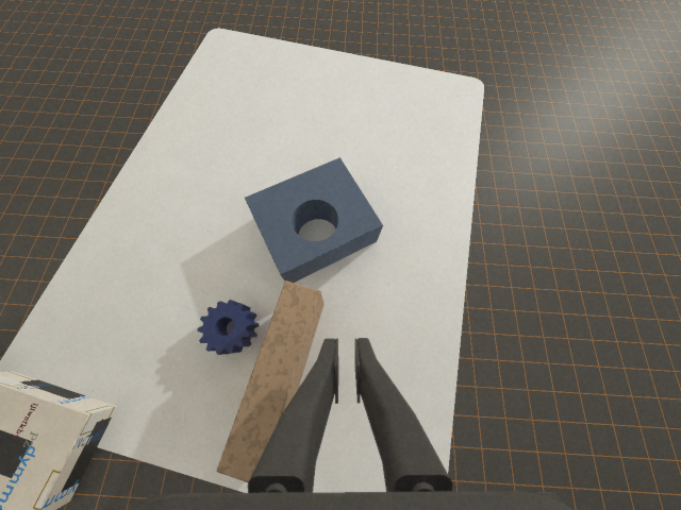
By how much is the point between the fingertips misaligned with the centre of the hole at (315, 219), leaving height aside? 0.102 metres.
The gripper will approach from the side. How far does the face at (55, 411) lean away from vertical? 90°.
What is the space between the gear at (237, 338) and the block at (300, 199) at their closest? 0.035 metres.
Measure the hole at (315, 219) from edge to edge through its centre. 0.037 metres.
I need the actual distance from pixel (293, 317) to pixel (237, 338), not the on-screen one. 0.060 metres.
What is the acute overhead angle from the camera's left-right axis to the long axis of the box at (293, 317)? 74°.
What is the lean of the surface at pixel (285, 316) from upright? 90°.
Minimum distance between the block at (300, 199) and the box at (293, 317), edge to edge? 0.012 metres.
